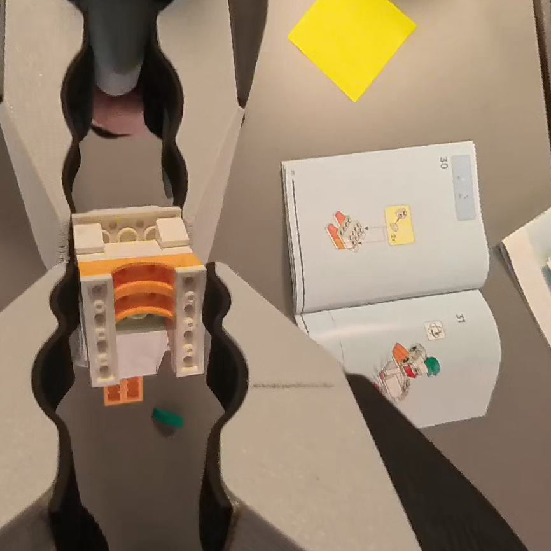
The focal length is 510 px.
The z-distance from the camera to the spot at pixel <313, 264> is 45.0 cm.
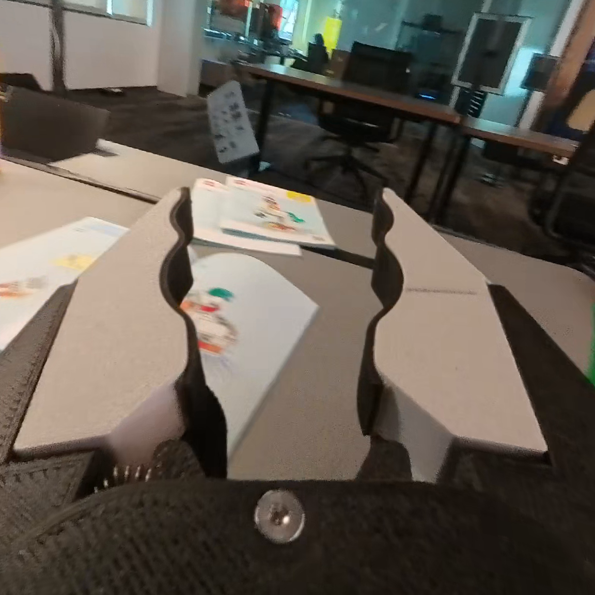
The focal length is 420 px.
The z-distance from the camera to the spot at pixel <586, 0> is 365.3 cm.
